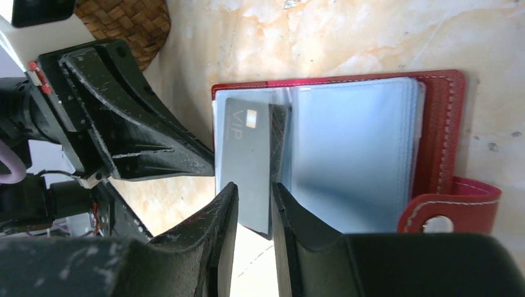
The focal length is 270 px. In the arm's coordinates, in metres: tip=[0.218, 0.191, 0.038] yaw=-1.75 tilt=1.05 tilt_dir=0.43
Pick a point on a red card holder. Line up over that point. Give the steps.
Red card holder: pixel (442, 124)
Where the gripper would land: (287, 180)
Gap right in the image ≈ 0.082 m
Gap up in the image ≈ 0.034 m
Image right, in the arm's axes = (cos(yaw), sin(yaw)) = (cos(-1.75), sin(-1.75)) = (-0.178, -0.984)
Image up, in the arm's axes = (-sin(yaw), cos(yaw)) = (0.984, -0.178)
Move = gap right · image right + gap up · image up = 0.082 · (-0.178, -0.984) + 0.034 · (0.984, -0.178) = (0.019, -0.087) m
New position = tip + move = (0.218, 0.191) + (0.019, -0.087) = (0.237, 0.104) m
Length of the move = √(0.019² + (-0.087)²) = 0.089 m
Lined up already (within 0.02 m)? 0.089 ≥ 0.02, so no
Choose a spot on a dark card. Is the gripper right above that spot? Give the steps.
Dark card: pixel (282, 142)
Where the gripper would land: (287, 180)
Gap right in the image ≈ 0.004 m
Gap up in the image ≈ 0.024 m
Image right, in the arm's axes = (cos(yaw), sin(yaw)) = (cos(-1.75), sin(-1.75)) = (-0.178, -0.984)
Image up, in the arm's axes = (-sin(yaw), cos(yaw)) = (0.984, -0.178)
Move = gap right · image right + gap up · image up = 0.004 · (-0.178, -0.984) + 0.024 · (0.984, -0.178) = (0.023, -0.008) m
New position = tip + move = (0.218, 0.191) + (0.023, -0.008) = (0.241, 0.183) m
Length of the move = √(0.023² + (-0.008)²) = 0.024 m
Lined up (within 0.02 m)? 0.024 ≥ 0.02, so no
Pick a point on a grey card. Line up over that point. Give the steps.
Grey card: pixel (247, 154)
Where the gripper would land: (287, 180)
Gap right in the image ≈ -0.022 m
Gap up in the image ≈ 0.015 m
Image right, in the arm's axes = (cos(yaw), sin(yaw)) = (cos(-1.75), sin(-1.75)) = (-0.178, -0.984)
Image up, in the arm's axes = (-sin(yaw), cos(yaw)) = (0.984, -0.178)
Move = gap right · image right + gap up · image up = -0.022 · (-0.178, -0.984) + 0.015 · (0.984, -0.178) = (0.019, 0.019) m
New position = tip + move = (0.218, 0.191) + (0.019, 0.019) = (0.237, 0.210) m
Length of the move = √(0.019² + 0.019²) = 0.027 m
Lined up already (within 0.02 m)? 0.027 ≥ 0.02, so no
